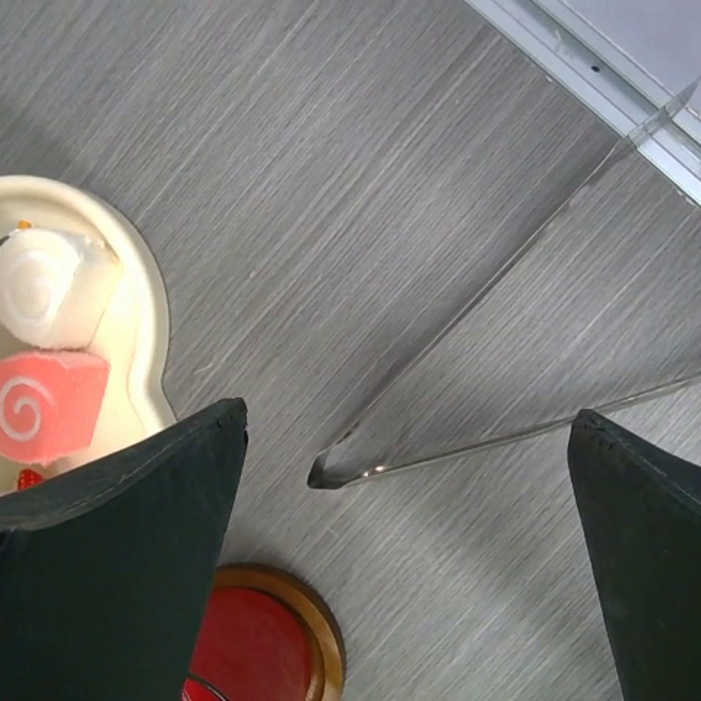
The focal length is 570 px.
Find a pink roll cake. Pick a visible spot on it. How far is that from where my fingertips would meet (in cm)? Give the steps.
Where the fingertips would meet: pixel (403, 419), depth ≈ 14.9 cm
Pink roll cake: pixel (44, 408), depth ≈ 28.9 cm
Forward = object depth - fingertip depth = 28.9 - 14.9 = 14.0 cm
Right of the fingertips ≈ -18.6 cm
Down from the fingertips ≈ 1.2 cm
Total distance = √(forward² + right² + down²) = √(14.0² + (-18.6)² + 1.2²) = 23.3 cm
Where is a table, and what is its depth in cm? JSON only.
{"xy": [384, 146], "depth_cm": 30.8}
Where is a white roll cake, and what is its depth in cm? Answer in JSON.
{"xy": [34, 285], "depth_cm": 28.6}
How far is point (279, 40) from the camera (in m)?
0.313
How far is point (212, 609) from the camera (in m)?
0.277
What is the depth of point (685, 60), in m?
0.269
